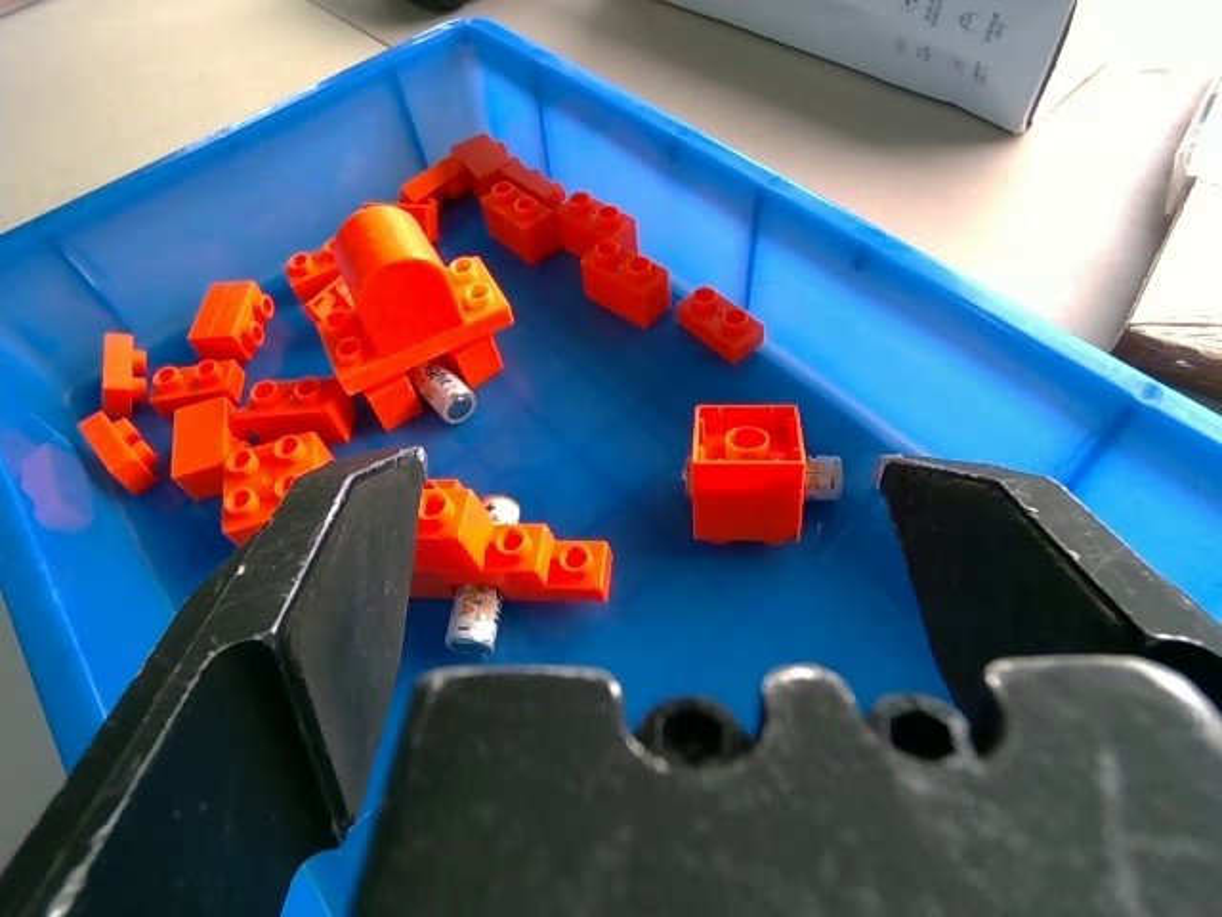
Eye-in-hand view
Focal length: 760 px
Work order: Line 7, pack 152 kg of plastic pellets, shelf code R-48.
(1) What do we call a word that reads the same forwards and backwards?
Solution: It is called a palindrome.
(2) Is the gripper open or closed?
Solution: The gripper is open, with its two jaws spread wide apart.
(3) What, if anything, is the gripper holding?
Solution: Nothing
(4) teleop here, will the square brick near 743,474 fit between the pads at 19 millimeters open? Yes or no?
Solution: No
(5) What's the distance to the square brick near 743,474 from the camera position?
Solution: Approx. 188 millimeters
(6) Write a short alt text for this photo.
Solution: A dark gripper reaches over a blue bin holding scattered orange-red toy bricks and a few small white cylinders.
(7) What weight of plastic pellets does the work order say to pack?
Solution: 152 kg
